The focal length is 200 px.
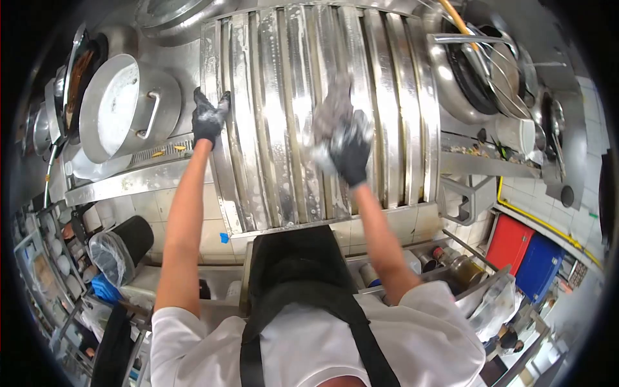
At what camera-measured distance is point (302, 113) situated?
0.438 metres

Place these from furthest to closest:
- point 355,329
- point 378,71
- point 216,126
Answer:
point 378,71 → point 216,126 → point 355,329

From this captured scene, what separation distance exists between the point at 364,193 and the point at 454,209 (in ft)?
5.690

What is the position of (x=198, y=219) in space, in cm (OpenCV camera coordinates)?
(-20.5, 3.6, 31.0)

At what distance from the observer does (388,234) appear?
0.400 m

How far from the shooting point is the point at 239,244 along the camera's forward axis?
4.718 feet

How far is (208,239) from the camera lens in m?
1.438

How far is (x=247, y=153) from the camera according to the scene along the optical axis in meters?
0.451

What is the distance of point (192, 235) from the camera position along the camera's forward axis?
0.901 ft

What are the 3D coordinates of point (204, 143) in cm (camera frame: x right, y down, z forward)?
(-23.0, -11.9, 36.1)

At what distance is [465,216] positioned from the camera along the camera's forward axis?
129.5cm

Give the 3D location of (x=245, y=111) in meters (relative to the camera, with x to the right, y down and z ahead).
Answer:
(-0.162, -0.209, 0.418)

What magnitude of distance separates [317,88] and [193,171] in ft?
1.128

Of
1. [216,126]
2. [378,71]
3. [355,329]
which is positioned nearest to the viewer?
[355,329]

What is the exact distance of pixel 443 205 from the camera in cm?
149.3

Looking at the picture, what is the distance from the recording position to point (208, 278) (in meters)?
1.554

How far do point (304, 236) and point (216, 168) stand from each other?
1.435 feet

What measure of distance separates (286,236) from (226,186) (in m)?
0.367

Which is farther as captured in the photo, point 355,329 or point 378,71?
point 378,71

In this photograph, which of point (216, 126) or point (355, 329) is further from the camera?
point (216, 126)

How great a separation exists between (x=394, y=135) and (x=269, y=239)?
23.69 inches

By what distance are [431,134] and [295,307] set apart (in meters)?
0.570
